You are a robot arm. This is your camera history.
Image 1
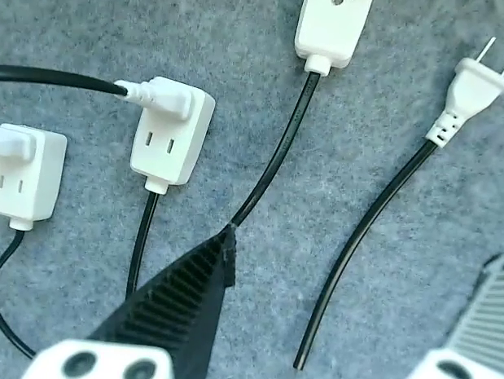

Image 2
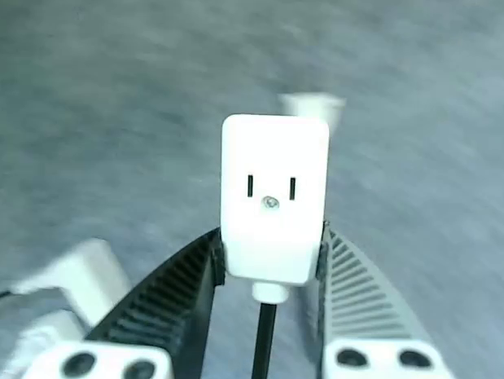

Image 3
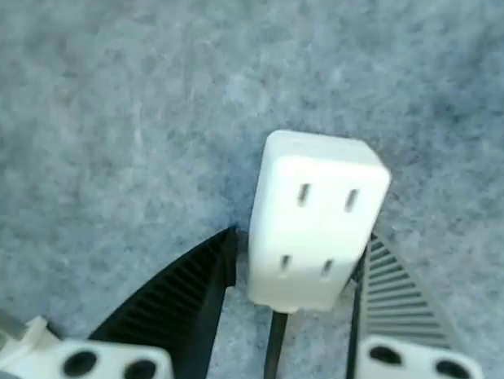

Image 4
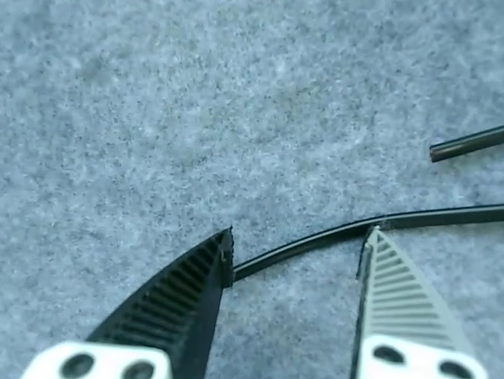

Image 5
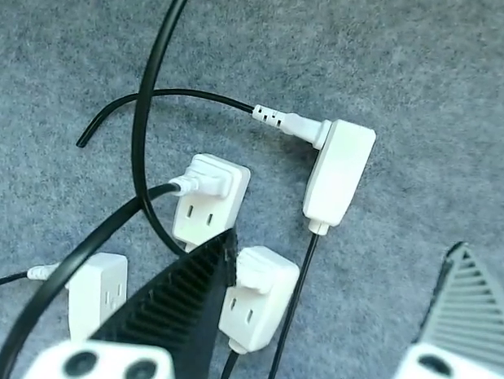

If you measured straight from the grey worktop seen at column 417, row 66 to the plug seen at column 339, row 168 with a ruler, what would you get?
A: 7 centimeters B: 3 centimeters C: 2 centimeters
A
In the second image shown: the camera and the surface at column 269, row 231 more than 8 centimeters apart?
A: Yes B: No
A
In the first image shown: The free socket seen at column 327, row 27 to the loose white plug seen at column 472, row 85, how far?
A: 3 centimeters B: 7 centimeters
B
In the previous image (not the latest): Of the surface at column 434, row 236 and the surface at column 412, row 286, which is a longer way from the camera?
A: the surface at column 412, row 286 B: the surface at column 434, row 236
B
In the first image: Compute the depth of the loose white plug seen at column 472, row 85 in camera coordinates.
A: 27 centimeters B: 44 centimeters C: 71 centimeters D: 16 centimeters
D
